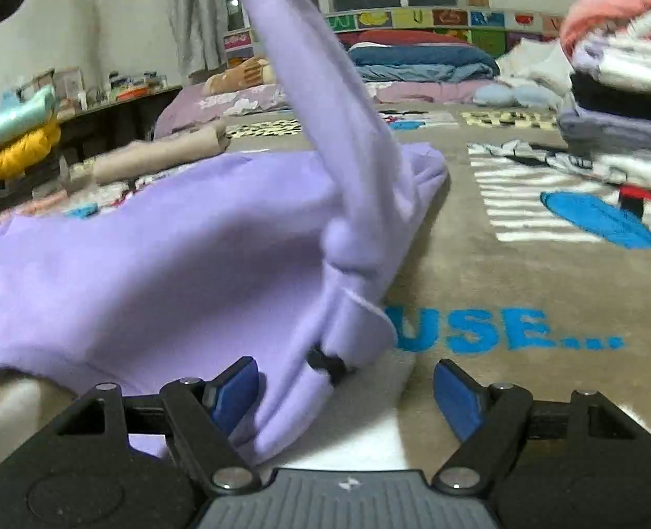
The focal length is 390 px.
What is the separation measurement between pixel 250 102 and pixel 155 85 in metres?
0.889

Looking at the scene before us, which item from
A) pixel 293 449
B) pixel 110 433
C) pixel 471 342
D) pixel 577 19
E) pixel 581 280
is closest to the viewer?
pixel 110 433

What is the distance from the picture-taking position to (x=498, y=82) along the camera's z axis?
3.595ft

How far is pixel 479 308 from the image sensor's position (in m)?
0.179

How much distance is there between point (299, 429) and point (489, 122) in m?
0.731

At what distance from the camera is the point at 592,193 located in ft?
0.986

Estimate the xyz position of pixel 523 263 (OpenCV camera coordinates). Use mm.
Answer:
(118, -1, 210)

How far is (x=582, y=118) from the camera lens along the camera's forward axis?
375mm

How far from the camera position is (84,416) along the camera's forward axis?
2.84 inches

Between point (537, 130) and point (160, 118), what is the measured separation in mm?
1556

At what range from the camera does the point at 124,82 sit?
186.6 cm

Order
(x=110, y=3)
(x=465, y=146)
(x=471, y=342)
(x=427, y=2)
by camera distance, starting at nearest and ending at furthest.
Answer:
(x=471, y=342) < (x=465, y=146) < (x=427, y=2) < (x=110, y=3)

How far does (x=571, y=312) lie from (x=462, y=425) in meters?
0.110

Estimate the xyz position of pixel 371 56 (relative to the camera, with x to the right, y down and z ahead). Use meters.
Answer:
(0.155, -0.742, 1.227)

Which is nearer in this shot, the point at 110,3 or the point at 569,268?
the point at 569,268

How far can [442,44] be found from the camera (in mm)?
1195

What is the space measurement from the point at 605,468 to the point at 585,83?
503 millimetres

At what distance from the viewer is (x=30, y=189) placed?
21.52 inches

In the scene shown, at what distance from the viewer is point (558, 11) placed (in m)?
1.255

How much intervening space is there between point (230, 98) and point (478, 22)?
3.693 feet

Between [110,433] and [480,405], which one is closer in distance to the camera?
[110,433]

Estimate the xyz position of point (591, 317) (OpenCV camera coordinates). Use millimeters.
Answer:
(130, 26, 156)

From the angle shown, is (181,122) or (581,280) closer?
(581,280)
